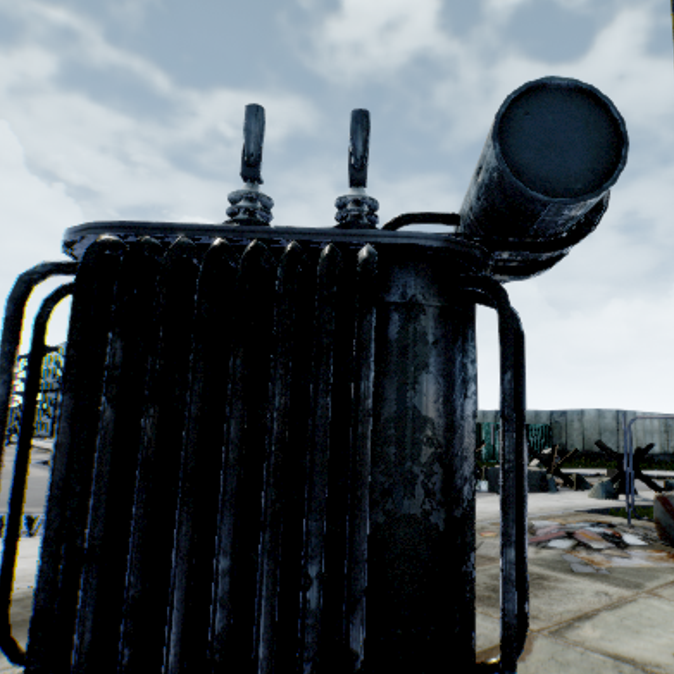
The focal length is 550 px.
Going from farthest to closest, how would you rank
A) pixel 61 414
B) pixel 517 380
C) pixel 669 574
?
1. pixel 669 574
2. pixel 517 380
3. pixel 61 414

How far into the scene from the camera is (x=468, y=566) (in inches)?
131

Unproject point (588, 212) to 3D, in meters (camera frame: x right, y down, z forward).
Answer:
(1.74, -0.85, 3.61)

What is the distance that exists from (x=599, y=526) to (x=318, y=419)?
9.91 meters

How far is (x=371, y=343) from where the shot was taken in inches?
109

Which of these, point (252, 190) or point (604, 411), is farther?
point (604, 411)

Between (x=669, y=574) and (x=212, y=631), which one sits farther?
(x=669, y=574)

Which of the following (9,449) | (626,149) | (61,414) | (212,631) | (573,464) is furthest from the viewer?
(9,449)

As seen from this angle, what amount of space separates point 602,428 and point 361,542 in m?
36.3

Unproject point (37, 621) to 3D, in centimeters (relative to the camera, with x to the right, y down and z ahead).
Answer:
(-132, 128, 265)

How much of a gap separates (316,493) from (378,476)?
0.64 meters

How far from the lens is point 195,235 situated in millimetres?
3354

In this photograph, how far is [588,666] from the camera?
4.13 meters

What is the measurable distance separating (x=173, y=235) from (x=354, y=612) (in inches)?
90.1

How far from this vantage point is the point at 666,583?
21.0ft

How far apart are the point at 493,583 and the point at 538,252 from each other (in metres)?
4.59

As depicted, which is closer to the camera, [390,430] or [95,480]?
[95,480]

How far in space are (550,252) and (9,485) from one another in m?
19.0

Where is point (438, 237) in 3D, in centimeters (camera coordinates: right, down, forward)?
(63, -60, 327)

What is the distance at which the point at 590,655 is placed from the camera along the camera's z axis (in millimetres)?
4325

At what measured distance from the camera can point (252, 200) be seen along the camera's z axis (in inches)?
150

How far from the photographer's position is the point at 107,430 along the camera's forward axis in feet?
9.10

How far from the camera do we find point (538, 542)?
8868 millimetres
